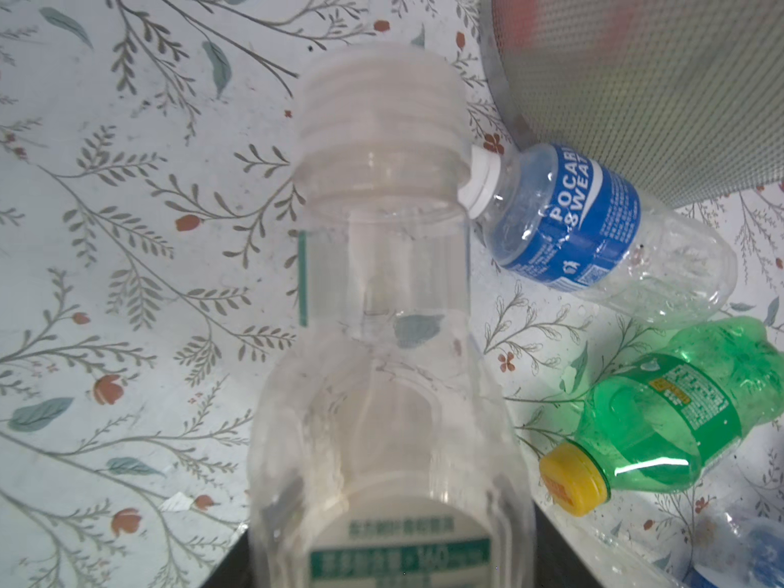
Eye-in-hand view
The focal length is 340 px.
- How long would the green bottle @ (667,414) be if I held it up to a ruler in m?
- 0.149 meters.
- Find the distance between the green label @ (697,398) and the Pocari Sweat bottle @ (586,235). (in m)
- 0.100 meters.
